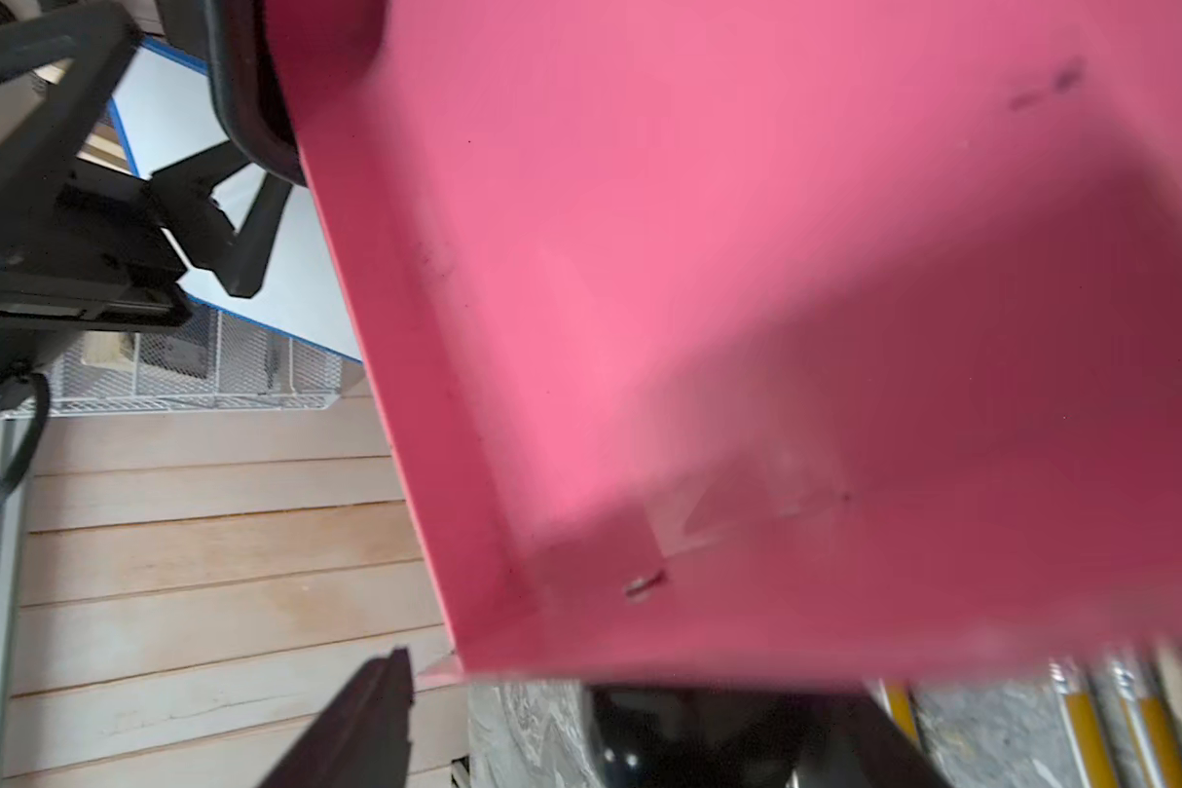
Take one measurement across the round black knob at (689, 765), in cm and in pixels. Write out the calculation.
True size ~ 2.6 cm
Edge pixels: (590, 762), (795, 769)
Size in pixels = sqrt((795 - 590)**2 + (769 - 762)**2) = 205 px
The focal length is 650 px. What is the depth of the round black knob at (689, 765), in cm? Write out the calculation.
Distance from the camera = focal length * true size / size in pixels = 650 * 2.6 / 205 = 8.2 cm
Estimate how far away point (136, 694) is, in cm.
63.6
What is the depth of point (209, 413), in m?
0.717
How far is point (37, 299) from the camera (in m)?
0.219
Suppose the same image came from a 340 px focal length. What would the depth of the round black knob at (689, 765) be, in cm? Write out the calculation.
Distance from the camera = focal length * true size / size in pixels = 340 * 2.6 / 205 = 4.3 cm
